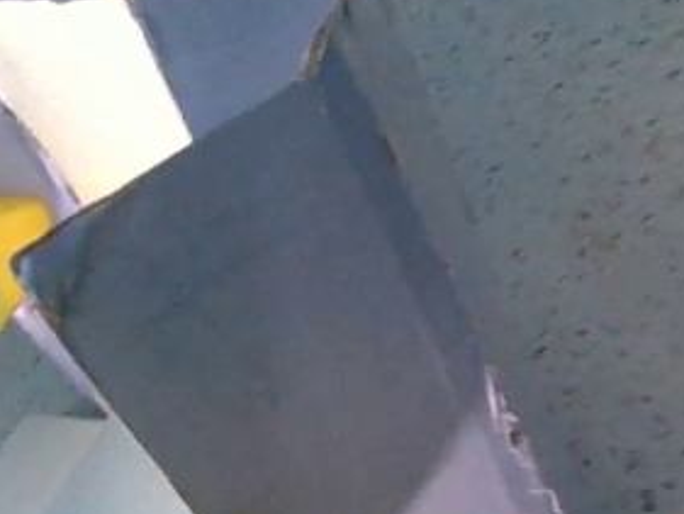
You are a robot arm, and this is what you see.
Along the camera's viewing axis, the box at (356, 425) is 9.0 cm out.
Measured from the camera, the spot at pixel (271, 239) is 8.2 cm away.
The z-distance from the camera to the spot at pixel (556, 171) is 23.3 cm.
